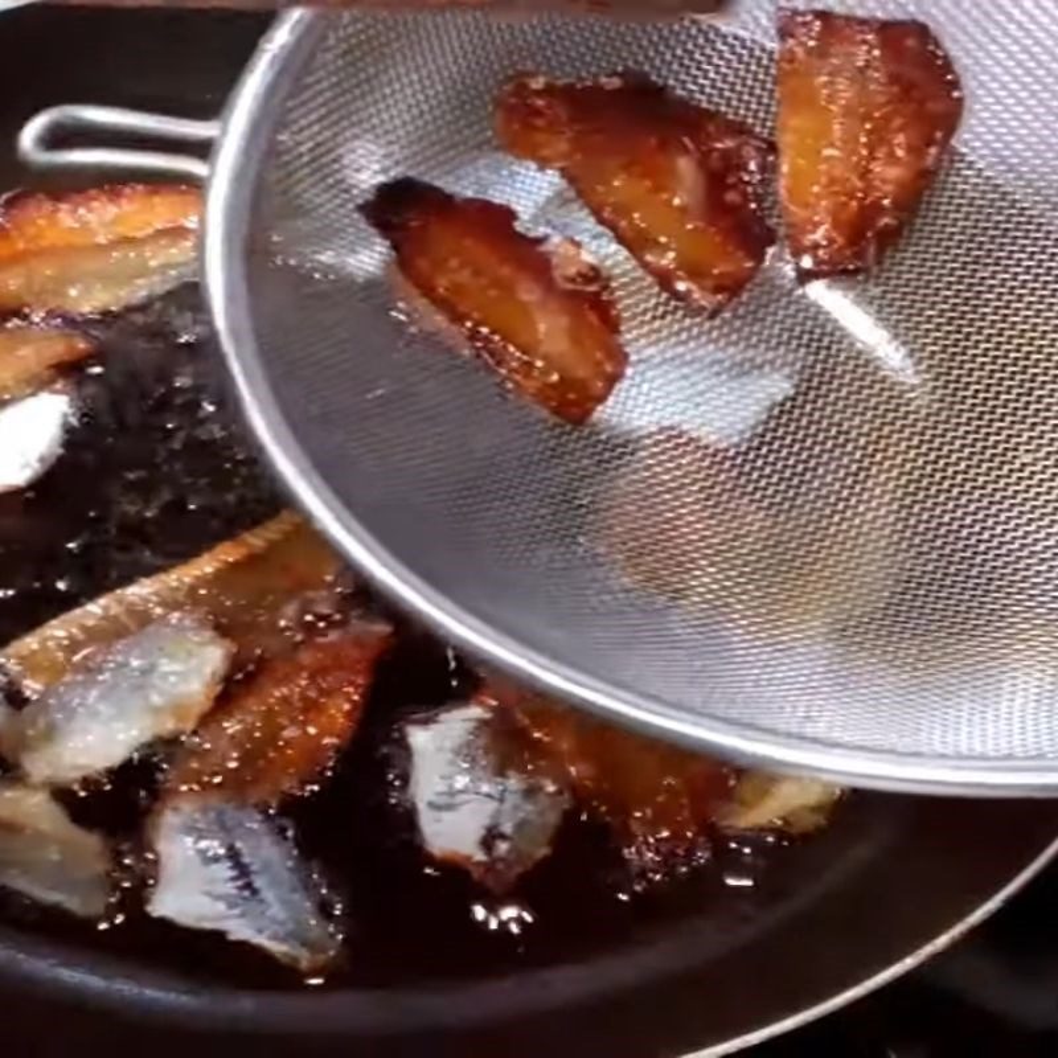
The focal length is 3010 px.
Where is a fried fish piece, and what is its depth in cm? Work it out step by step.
Position in the image: (652, 175)
Edge pixels: (517, 77), (763, 257)
Span in pixels = sqrt((763 - 517)^2 + (257 - 77)^2) = 305 px
Real span: about 5.5 cm
Depth = focal length * real span / span in pixels = 3010 * 5.5 / 305 = 54.3 cm
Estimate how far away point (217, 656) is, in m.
0.552
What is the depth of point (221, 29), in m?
0.621
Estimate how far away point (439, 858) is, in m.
0.543
